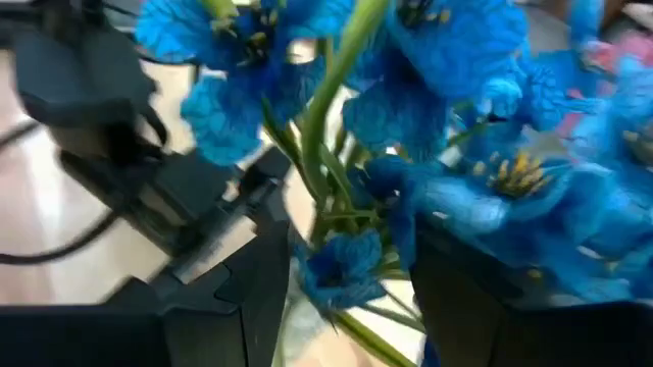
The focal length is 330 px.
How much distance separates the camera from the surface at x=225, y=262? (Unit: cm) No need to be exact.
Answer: 7
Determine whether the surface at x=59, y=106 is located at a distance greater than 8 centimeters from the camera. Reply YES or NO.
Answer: YES
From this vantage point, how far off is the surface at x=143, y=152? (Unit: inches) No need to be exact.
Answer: 9
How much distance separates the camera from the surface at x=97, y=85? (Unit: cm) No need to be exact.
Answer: 17
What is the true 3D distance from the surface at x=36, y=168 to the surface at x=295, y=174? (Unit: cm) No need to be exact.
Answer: 27
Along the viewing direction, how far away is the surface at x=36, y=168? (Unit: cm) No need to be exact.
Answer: 33
